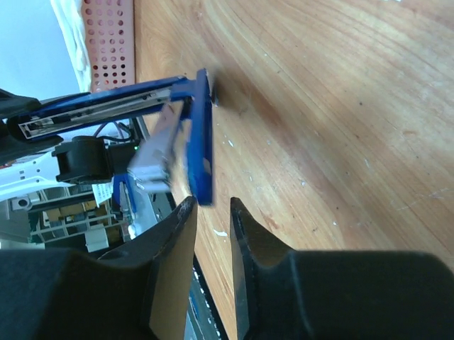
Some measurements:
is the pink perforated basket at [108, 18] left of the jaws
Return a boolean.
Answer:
True
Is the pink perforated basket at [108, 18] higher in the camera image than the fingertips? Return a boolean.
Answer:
True
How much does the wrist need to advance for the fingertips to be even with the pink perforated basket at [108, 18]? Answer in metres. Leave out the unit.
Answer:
0.383
